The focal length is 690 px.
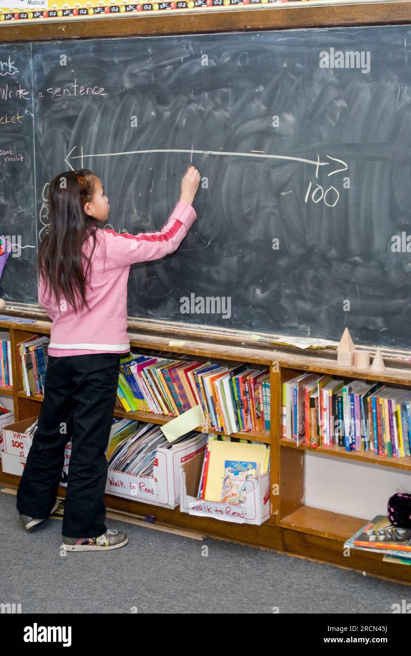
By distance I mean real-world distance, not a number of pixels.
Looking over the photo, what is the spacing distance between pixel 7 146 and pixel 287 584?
2.52 meters

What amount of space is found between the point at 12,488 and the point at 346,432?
6.17 ft

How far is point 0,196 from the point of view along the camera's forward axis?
363 cm

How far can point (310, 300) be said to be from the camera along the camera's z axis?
2.77 m

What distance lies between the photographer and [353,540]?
8.13 feet

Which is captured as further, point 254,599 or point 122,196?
point 122,196

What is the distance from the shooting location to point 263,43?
2703 mm

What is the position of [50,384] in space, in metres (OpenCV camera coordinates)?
(-0.67, 0.24, 2.96)

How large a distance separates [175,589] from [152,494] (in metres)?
0.48

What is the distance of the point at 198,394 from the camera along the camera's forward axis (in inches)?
117

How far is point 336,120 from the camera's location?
2.60m

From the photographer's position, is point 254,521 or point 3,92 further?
point 3,92

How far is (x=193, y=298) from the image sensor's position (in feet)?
10.1

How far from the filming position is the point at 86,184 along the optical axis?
2768mm

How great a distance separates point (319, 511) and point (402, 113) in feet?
5.34

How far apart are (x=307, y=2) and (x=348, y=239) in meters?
0.90

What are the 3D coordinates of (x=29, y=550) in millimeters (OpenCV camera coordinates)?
(-761, 959, 2965)

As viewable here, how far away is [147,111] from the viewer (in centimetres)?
303

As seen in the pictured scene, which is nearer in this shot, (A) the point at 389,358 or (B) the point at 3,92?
(A) the point at 389,358

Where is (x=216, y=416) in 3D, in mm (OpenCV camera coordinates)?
(47, 380, 2930)

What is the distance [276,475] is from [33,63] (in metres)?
2.30
